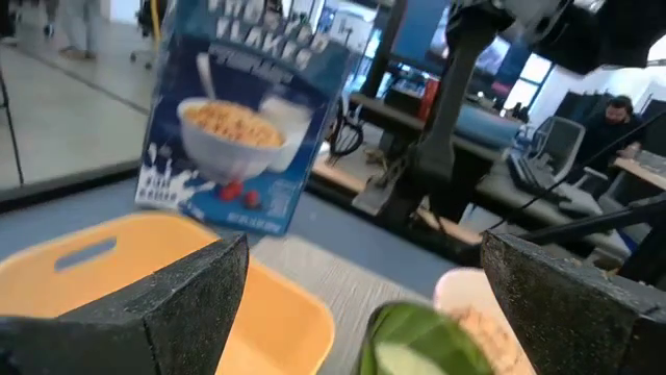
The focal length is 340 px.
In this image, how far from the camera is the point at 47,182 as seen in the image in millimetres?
386

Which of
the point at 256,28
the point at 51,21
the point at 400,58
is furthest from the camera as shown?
the point at 51,21

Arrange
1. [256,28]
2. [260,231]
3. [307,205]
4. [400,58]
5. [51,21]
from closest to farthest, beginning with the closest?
[256,28] < [260,231] < [307,205] < [400,58] < [51,21]

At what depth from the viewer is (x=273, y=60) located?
390 millimetres

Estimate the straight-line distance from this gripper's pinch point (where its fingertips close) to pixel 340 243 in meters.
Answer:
0.406

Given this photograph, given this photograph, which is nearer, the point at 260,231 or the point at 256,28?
the point at 256,28

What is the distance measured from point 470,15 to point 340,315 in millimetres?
490

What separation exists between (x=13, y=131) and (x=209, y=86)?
7.725 feet

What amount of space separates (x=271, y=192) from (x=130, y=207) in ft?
0.582

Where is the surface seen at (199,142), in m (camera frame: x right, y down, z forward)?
(-0.164, -0.058, 0.405)

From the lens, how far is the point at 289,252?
44.9cm

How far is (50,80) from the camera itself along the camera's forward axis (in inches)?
110.48

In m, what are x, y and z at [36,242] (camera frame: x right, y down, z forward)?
(-0.295, 0.051, 0.328)

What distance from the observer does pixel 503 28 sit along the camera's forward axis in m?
0.460

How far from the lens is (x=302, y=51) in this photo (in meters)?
0.388

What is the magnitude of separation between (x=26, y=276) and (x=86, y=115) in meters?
2.849

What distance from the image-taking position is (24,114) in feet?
7.181

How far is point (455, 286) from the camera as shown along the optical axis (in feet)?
1.221

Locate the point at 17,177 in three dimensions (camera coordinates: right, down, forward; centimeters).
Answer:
(-156.5, -6.5, 163.7)

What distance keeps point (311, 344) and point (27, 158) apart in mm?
2258

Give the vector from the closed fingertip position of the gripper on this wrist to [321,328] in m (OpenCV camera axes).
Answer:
(-0.021, 0.087, 0.148)

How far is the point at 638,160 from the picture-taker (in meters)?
2.283

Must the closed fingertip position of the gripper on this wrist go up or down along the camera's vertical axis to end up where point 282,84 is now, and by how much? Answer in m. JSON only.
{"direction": "up", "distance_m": 0.145}

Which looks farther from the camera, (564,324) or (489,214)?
(489,214)

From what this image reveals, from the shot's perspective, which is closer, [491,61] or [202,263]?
[202,263]

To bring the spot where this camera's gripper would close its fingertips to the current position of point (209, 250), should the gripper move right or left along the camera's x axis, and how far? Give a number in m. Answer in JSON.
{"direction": "left", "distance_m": 0.043}

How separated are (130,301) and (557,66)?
0.418 m
